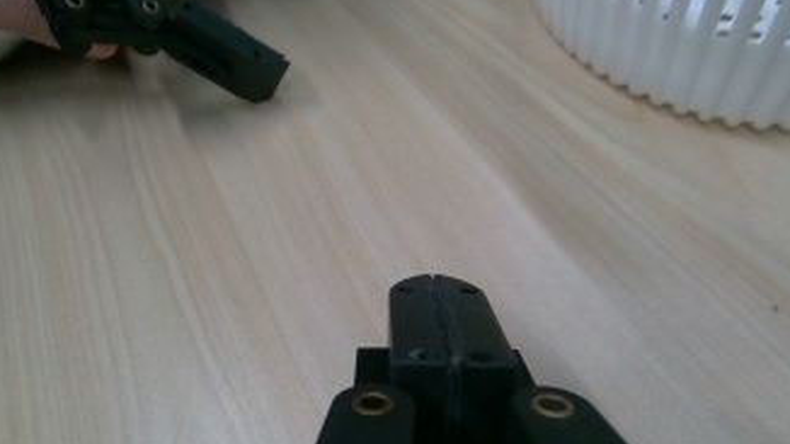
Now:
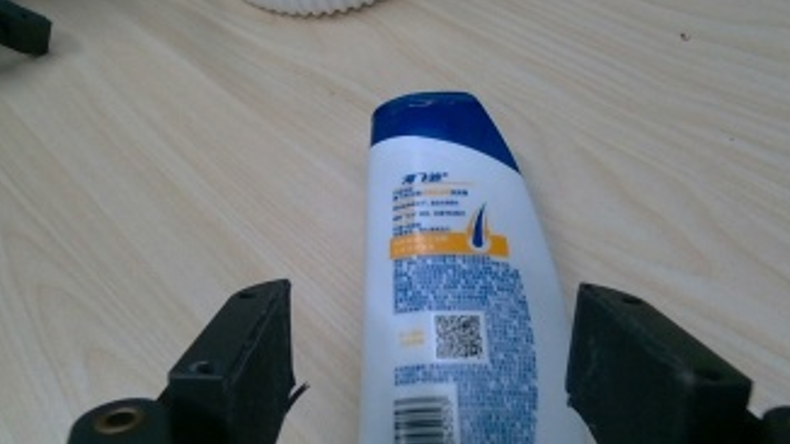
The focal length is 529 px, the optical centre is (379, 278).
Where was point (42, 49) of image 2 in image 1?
[266, 95]
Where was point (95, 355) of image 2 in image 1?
out of view
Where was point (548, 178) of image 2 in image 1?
out of view
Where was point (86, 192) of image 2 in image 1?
[308, 382]
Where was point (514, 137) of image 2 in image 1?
out of view
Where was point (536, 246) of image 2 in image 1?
out of view
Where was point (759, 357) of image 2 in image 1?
out of view
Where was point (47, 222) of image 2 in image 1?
[242, 421]
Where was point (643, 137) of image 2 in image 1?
out of view
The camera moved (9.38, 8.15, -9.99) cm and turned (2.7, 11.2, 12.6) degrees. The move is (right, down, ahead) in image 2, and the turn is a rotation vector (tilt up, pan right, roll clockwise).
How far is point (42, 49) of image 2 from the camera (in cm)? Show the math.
Match in image 1: (266, 95)
Lens distortion: small
Without the rotation = (266, 95) rotated by (-2.7, -11.2, -12.6) degrees = (117, 153)
Disparity in y = 153 - 49 = 104 px
Pixels from centre = 153 - 278 = -125 px
Depth = (focal length * move down - pixels from centre * move ahead) / disparity = (529 * 8.15 - (-125) * (-9.99)) / 104 = (4311.35 - 1248.75) / 104 = 3062.6 / 104 = 29.4 cm
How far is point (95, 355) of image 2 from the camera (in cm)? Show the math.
Match in image 1: out of view, so can't triangulate
Depth ~ 19.6 cm
